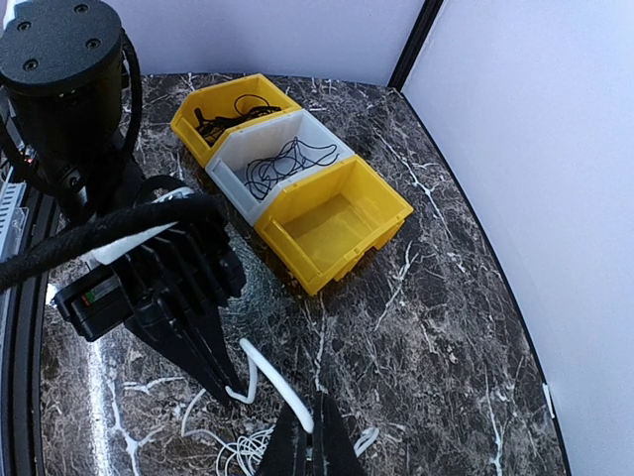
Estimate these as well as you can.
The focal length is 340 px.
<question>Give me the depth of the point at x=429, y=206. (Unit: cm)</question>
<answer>58.2 cm</answer>
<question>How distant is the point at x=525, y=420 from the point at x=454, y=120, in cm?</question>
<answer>60.1 cm</answer>
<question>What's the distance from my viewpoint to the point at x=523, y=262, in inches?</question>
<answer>20.5 in</answer>
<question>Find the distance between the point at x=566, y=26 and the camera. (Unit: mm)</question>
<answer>359 mm</answer>
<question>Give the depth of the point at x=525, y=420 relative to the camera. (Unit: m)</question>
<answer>0.392 m</answer>
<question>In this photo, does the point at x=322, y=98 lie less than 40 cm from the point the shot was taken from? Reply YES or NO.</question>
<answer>NO</answer>
